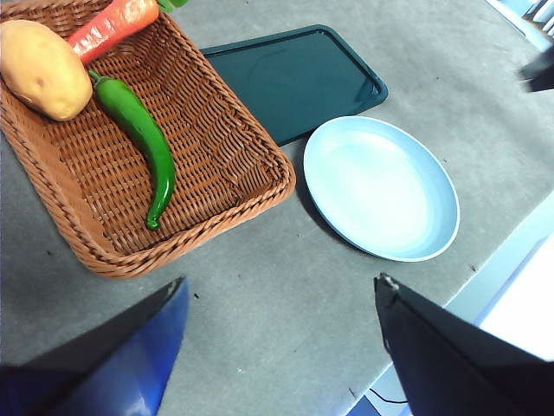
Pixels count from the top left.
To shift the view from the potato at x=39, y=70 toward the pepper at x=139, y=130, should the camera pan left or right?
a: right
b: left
a
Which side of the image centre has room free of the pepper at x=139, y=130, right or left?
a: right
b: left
a
